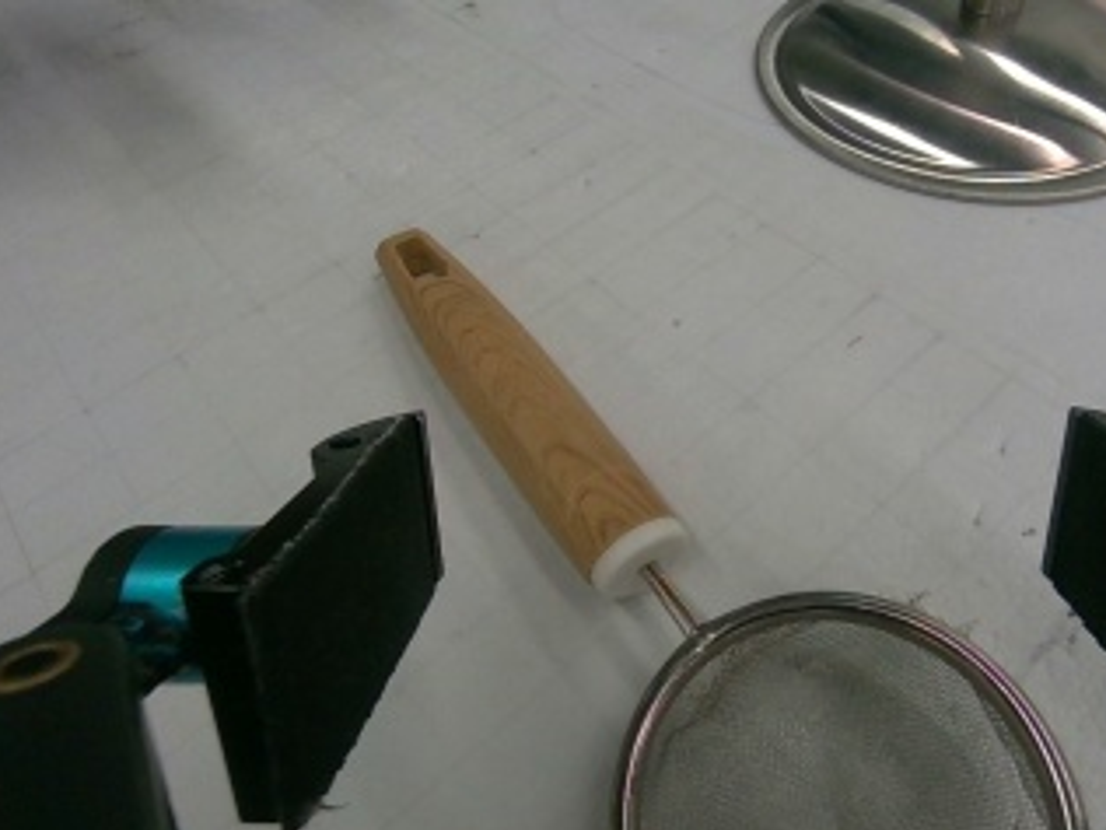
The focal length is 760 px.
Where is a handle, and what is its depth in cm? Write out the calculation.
Location: (575, 474)
Edge pixels: (484, 435), (566, 375)
Size in pixels = sqrt((566 - 484)^2 + (435 - 375)^2) = 102 px
Actual size: about 2.1 cm
Distance from the camera = focal length * actual size / size in pixels = 760 * 2.1 / 102 = 15.6 cm
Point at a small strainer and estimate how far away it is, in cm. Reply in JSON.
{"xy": [827, 726], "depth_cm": 13.4}
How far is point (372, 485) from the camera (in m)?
0.080
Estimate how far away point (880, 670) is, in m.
0.139
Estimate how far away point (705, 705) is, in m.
0.136
